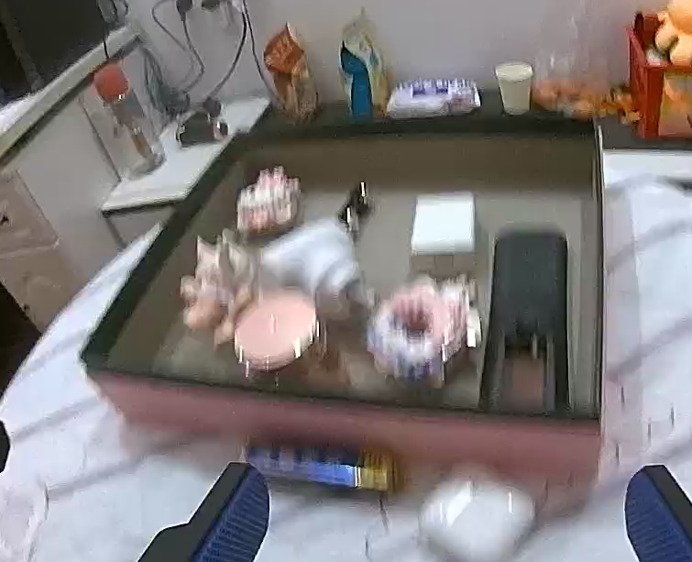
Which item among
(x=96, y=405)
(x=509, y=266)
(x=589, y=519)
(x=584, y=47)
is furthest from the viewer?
(x=584, y=47)

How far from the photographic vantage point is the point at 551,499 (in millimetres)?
230

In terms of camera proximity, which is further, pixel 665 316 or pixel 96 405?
pixel 96 405

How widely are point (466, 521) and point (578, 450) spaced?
5.6cm

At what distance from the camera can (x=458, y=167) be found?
15.87 inches

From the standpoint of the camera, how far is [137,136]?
46.64 inches

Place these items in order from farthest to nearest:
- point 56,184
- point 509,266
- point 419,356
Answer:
1. point 56,184
2. point 509,266
3. point 419,356

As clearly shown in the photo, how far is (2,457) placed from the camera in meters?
0.139

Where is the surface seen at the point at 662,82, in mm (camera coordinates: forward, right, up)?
(853, 546, 371)

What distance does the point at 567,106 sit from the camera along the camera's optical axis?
1035mm

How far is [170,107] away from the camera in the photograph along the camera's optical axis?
1.390 meters

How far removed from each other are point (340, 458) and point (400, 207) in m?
0.207

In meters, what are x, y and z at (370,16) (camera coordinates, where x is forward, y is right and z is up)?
(1.150, 0.035, 0.580)

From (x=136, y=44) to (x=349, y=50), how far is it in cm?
60.9

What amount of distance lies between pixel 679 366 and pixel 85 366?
33.0cm

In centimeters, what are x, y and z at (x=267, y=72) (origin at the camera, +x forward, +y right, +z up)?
(130.7, -20.4, 50.3)

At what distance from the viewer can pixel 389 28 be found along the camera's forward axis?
45.58 inches

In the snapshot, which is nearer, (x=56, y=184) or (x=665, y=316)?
(x=665, y=316)

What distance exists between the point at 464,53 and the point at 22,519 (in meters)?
1.164

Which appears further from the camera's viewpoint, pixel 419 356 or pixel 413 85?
pixel 413 85

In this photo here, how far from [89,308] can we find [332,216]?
0.214 m

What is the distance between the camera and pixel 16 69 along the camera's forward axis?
1.025 m

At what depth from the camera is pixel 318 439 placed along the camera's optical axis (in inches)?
10.62
